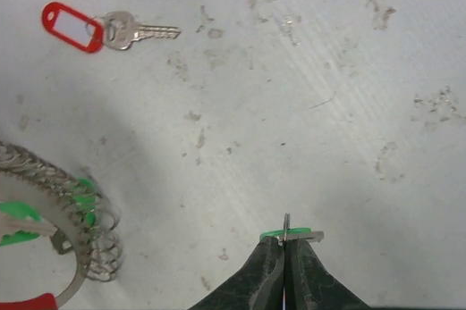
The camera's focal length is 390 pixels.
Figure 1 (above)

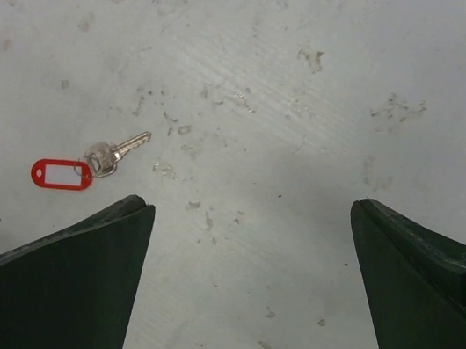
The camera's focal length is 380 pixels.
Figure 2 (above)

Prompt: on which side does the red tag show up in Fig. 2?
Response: left

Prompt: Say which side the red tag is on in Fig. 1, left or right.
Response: left

